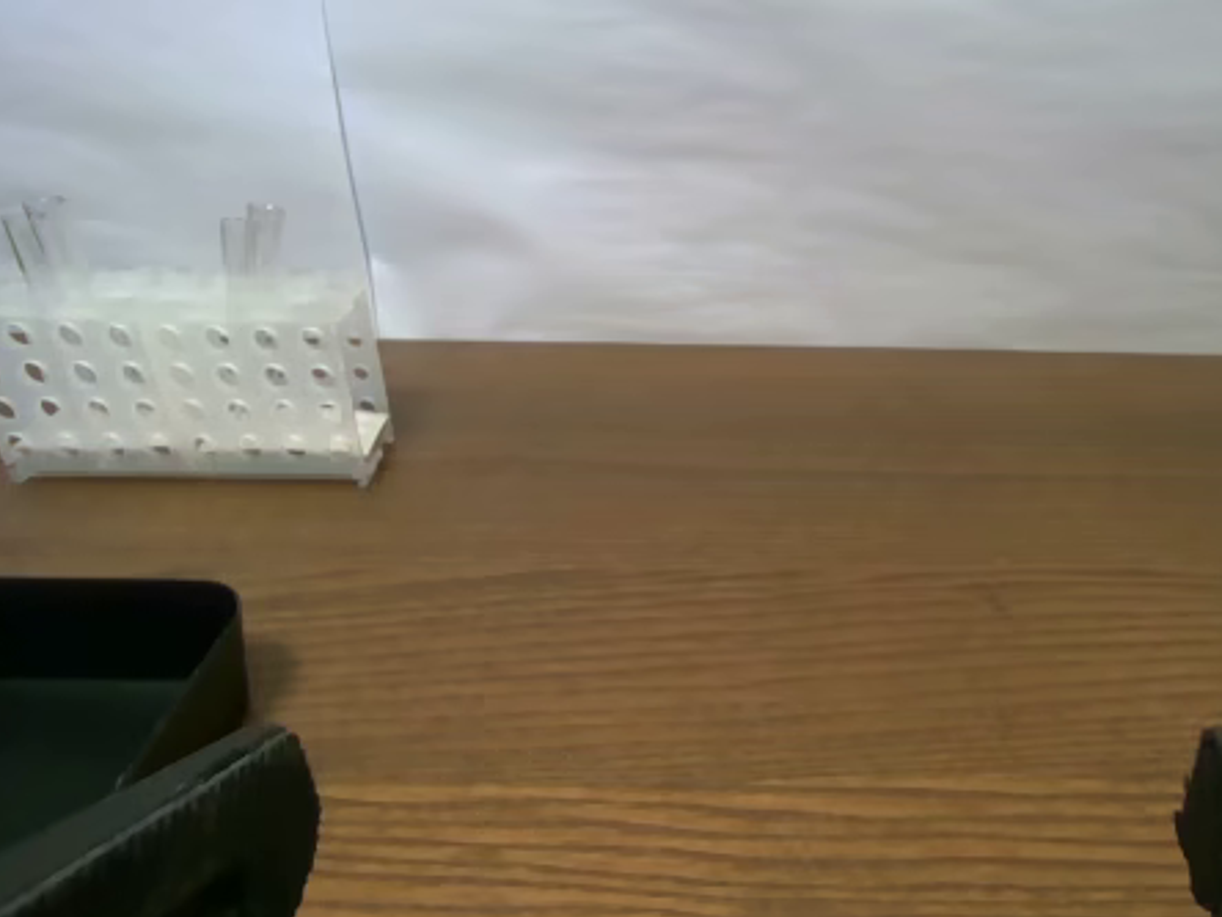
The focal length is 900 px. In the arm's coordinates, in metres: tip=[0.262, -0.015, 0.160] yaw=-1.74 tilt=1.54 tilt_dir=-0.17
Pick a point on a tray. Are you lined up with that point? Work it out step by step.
Tray: pixel (34, 631)
Going straight down, the gripper lands: below the picture
Offset right in the picture ≈ -0.252 m
Offset up in the picture ≈ 0.177 m
Picture right, in the arm's axes = (cos(yaw), sin(yaw)) = (cos(-1.74), sin(-1.74)) = (-0.168, -0.986)
Picture up, in the arm's axes = (-sin(yaw), cos(yaw)) = (0.986, -0.168)
Move = offset right × picture right + offset up × picture up = -0.252 × (-0.168, -0.986) + 0.177 × (0.986, -0.168) = (0.217, 0.219) m
Target = tip + move = (0.262, -0.015) + (0.217, 0.219) = (0.479, 0.204) m
Distance to move = √(0.217² + 0.219²) = 0.308 m
Lined up (within 0.02 m)? 0.308 ≥ 0.02, so no
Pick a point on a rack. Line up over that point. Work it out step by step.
Rack: pixel (174, 389)
Going straight down, the gripper lands: below the picture
Offset right in the picture ≈ -0.278 m
Offset up in the picture ≈ 0.325 m
Picture right, in the arm's axes = (cos(yaw), sin(yaw)) = (cos(-1.74), sin(-1.74)) = (-0.168, -0.986)
Picture up, in the arm's axes = (-sin(yaw), cos(yaw)) = (0.986, -0.168)
Move = offset right × picture right + offset up × picture up = -0.278 × (-0.168, -0.986) + 0.325 × (0.986, -0.168) = (0.367, 0.220) m
Target = tip + move = (0.262, -0.015) + (0.367, 0.220) = (0.629, 0.205) m
Distance to move = √(0.367² + 0.220²) = 0.428 m
Lined up before the move (within 0.02 m)? 0.428 ≥ 0.02, so no
